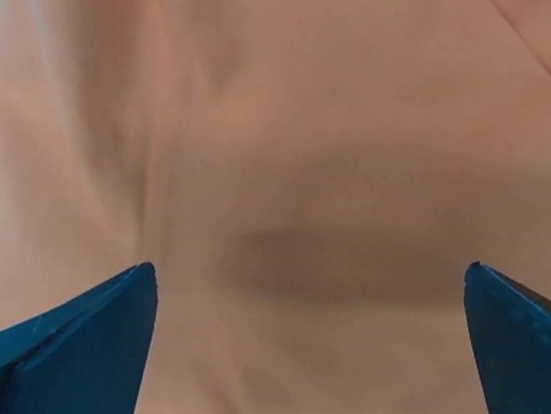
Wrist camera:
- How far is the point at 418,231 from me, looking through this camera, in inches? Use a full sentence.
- The distance from the camera to the point at 418,231 is 6.9in.
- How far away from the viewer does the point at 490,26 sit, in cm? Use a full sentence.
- The distance between the lens and the point at 490,26 is 15.5cm.
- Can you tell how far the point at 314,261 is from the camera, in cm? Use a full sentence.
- From the lens, the point at 314,261 is about 18.4cm away.
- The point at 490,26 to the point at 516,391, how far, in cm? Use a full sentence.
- The actual distance between the point at 490,26 and the point at 516,391 is close to 10.0cm.
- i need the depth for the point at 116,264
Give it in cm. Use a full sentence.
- The point at 116,264 sits 19.8cm from the camera.
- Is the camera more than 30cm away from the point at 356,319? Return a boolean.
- False
